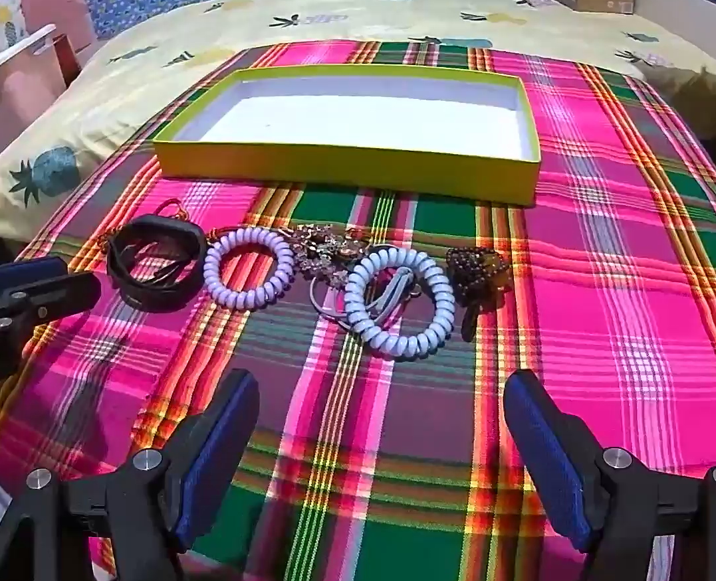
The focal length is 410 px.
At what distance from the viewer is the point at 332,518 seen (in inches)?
5.36

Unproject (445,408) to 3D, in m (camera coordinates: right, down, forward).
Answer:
(0.036, 0.049, 0.162)

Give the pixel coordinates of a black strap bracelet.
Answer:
[155, 261]

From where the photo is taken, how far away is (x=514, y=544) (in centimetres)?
12.2

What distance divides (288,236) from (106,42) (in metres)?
1.574

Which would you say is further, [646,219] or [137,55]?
[137,55]

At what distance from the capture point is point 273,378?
17.8 centimetres

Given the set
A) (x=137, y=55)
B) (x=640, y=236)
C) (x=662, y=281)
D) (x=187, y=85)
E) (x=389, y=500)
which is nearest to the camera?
(x=389, y=500)

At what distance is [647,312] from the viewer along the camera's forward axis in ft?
0.596

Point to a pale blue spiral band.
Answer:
[400,301]

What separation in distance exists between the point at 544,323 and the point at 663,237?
0.424 feet

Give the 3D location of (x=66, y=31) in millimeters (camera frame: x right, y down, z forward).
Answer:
(-1116, -943, 1002)

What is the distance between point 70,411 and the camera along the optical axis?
168mm

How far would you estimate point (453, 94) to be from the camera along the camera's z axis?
0.332 meters

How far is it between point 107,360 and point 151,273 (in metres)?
0.063

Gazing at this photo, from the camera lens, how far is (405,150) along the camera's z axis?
23.0 centimetres

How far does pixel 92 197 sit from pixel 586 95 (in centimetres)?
49.3

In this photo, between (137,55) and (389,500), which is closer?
(389,500)

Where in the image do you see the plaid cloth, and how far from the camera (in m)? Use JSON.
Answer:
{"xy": [613, 250], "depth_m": 0.215}

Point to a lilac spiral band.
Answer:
[247,266]

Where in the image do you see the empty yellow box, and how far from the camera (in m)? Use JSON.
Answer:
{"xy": [348, 171], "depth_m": 0.252}

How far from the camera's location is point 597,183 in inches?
9.96
